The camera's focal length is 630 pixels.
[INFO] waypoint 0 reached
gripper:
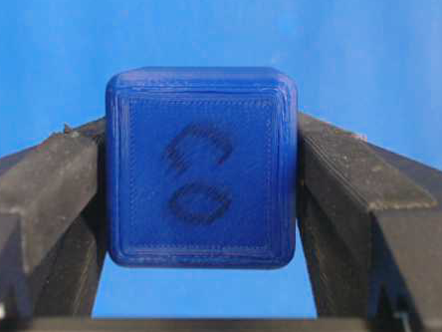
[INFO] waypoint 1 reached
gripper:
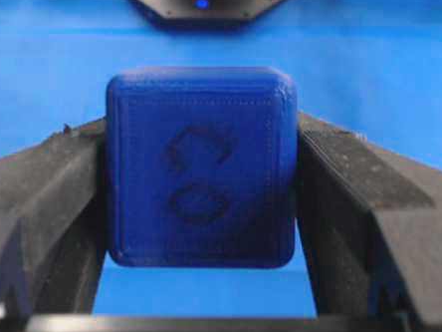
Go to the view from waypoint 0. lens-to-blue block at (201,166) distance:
13 centimetres.
